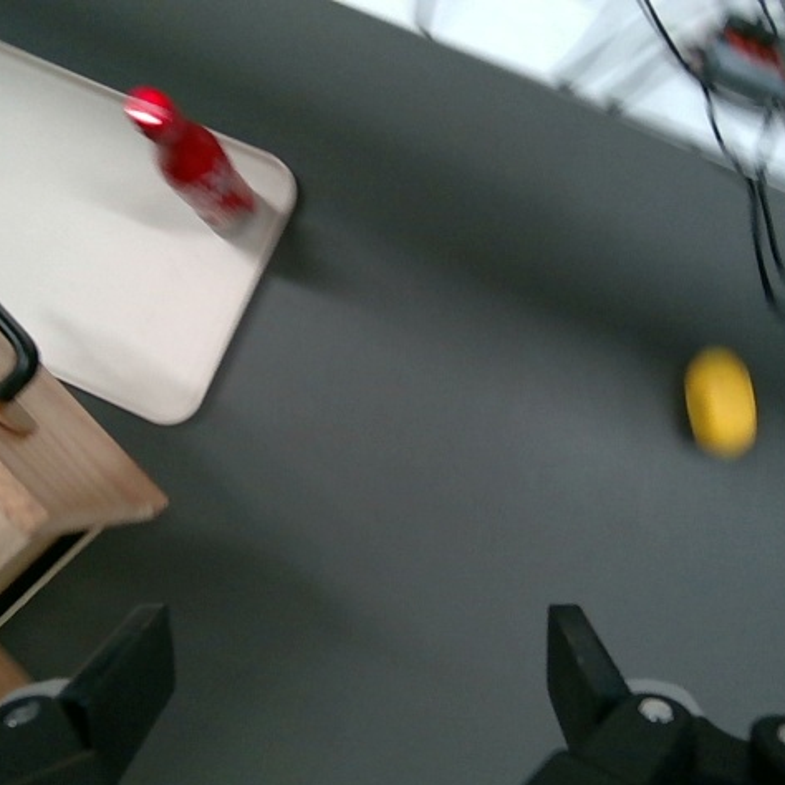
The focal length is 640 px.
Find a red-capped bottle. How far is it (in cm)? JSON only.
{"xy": [199, 173], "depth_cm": 47.9}
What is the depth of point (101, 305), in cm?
59.6
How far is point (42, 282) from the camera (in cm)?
59.8
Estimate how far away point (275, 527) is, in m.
0.58
